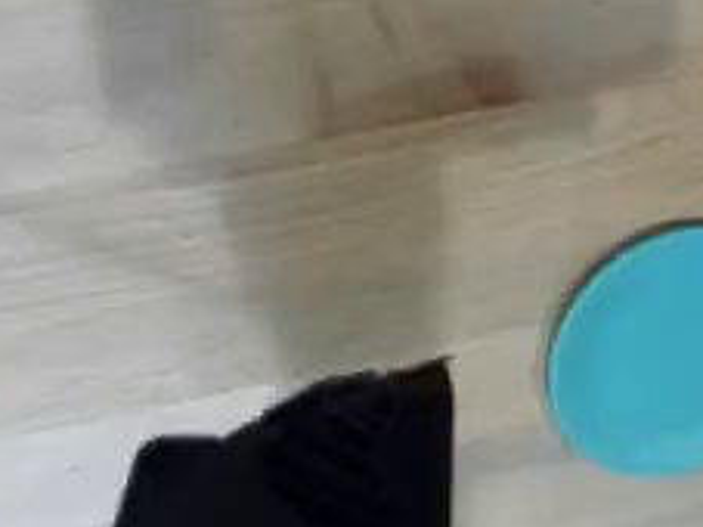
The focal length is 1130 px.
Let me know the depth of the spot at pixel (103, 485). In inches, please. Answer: 17.3
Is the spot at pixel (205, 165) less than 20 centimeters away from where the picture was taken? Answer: No.
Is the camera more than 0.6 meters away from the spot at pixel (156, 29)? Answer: No.
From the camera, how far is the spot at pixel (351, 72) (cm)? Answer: 39.3
